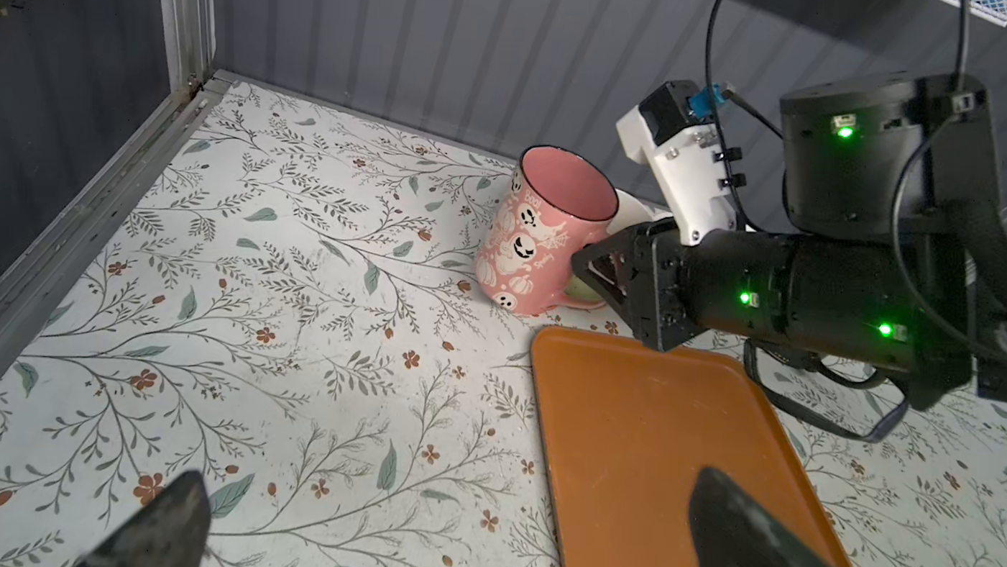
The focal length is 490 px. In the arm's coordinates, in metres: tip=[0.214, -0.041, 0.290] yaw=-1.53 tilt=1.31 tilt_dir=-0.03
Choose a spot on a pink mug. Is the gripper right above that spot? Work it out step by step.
Pink mug: pixel (535, 237)
Where the gripper would land: below the image
Error right in the image: about 0.117 m
Error up in the image: about 0.247 m
Image right, in the arm's axes = (cos(yaw), sin(yaw)) = (cos(-1.53), sin(-1.53)) = (0.041, -0.999)
Image up, in the arm's axes = (-sin(yaw), cos(yaw)) = (0.999, 0.041)
Move = error right * image right + error up * image up = 0.117 * (0.041, -0.999) + 0.247 * (0.999, 0.041) = (0.252, -0.107) m
Target = tip + move = (0.214, -0.041) + (0.252, -0.107) = (0.466, -0.148) m
Distance to move = sqrt(0.252^2 + (-0.107)^2) = 0.274 m
Lined up (within 0.02 m)? 0.274 >= 0.02, so no
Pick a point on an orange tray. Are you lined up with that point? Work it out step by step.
Orange tray: pixel (639, 445)
Where the gripper would land: below the image
Error right in the image: about 0.260 m
Error up in the image: about 0.161 m
Image right, in the arm's axes = (cos(yaw), sin(yaw)) = (cos(-1.53), sin(-1.53)) = (0.041, -0.999)
Image up, in the arm's axes = (-sin(yaw), cos(yaw)) = (0.999, 0.041)
Move = error right * image right + error up * image up = 0.260 * (0.041, -0.999) + 0.161 * (0.999, 0.041) = (0.171, -0.253) m
Target = tip + move = (0.214, -0.041) + (0.171, -0.253) = (0.385, -0.294) m
Distance to move = sqrt(0.171^2 + (-0.253)^2) = 0.305 m
Lined up (within 0.02 m)? 0.305 >= 0.02, so no
